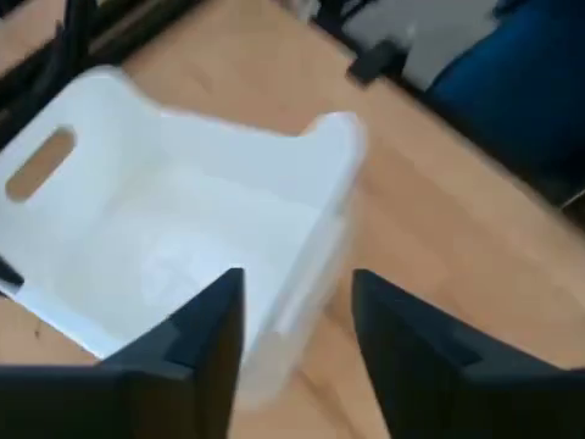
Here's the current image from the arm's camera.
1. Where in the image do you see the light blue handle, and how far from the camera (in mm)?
light blue handle not found
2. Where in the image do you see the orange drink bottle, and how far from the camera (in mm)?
not in the image
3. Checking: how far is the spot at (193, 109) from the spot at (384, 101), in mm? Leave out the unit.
189
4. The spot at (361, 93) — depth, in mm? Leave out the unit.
389
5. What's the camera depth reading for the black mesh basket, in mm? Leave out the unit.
no black mesh basket visible
